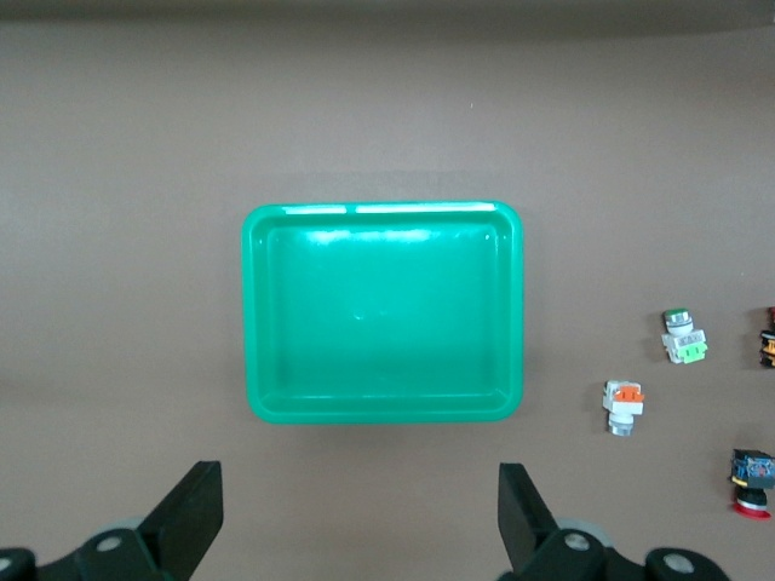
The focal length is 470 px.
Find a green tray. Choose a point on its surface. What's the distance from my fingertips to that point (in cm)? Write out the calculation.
Where the fingertips would meet: pixel (361, 473), depth ≈ 16.4 cm
Green tray: pixel (383, 308), depth ≈ 58.5 cm
Forward = object depth - fingertip depth = 58.5 - 16.4 = 42.1 cm
Right of the fingertips ≈ 0.0 cm
Down from the fingertips ≈ -4.7 cm
Straight-line distance = √(forward² + right² + down²) = √(42.1² + 0.0² + (-4.7)²) = 42.4 cm
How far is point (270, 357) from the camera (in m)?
0.584
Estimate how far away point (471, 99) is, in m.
0.567
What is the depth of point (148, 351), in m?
0.592
